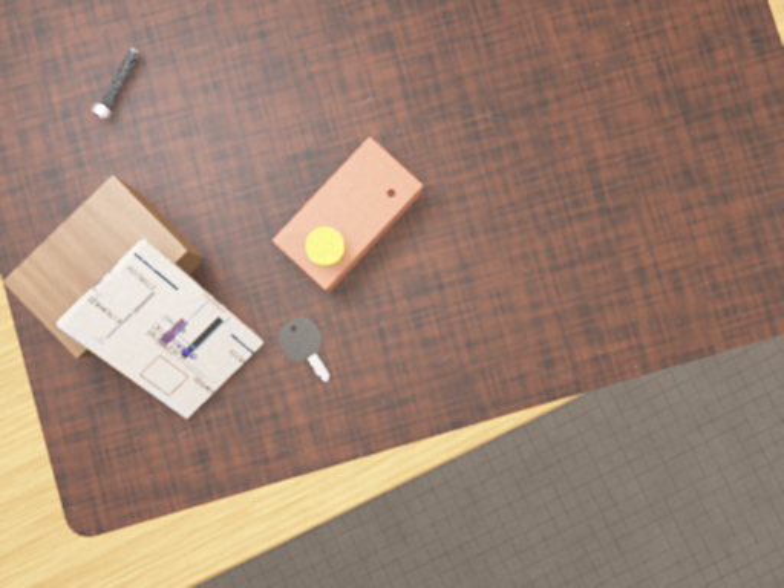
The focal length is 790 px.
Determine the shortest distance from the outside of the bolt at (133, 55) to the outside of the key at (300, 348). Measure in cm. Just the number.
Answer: 17.8
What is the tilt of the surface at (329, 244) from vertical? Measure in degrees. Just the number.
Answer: 90
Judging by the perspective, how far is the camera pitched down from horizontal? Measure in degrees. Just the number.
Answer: 87
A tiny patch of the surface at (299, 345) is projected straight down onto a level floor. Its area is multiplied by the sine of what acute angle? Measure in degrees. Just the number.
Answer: 90
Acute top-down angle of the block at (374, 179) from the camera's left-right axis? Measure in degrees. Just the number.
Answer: 47
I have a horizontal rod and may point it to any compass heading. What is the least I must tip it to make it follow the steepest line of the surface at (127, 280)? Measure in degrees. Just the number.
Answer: 38
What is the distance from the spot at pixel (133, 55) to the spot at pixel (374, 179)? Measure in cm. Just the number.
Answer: 18.1
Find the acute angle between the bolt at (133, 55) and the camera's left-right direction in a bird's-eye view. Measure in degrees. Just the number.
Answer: 63
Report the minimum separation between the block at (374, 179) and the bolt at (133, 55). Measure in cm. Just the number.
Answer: 13.8
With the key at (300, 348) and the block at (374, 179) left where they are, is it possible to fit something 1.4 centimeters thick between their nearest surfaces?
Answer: yep
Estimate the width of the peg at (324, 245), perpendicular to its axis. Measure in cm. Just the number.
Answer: 2.3
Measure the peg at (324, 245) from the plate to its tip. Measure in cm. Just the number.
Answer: 1.0
